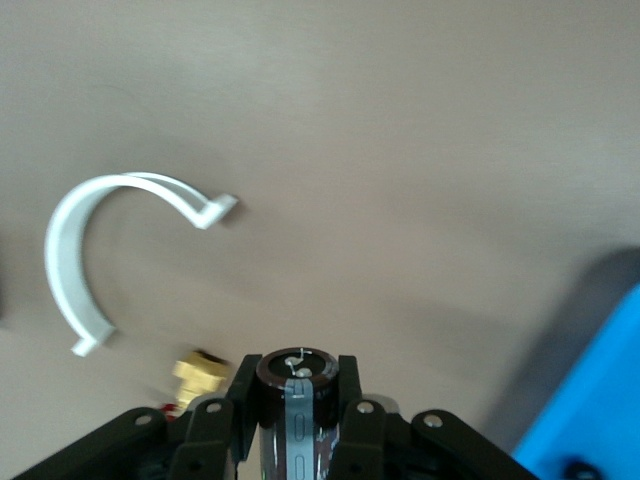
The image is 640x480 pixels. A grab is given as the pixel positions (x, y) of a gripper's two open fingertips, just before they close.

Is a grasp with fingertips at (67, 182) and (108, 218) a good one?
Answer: Yes

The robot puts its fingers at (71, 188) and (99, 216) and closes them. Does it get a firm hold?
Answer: Yes

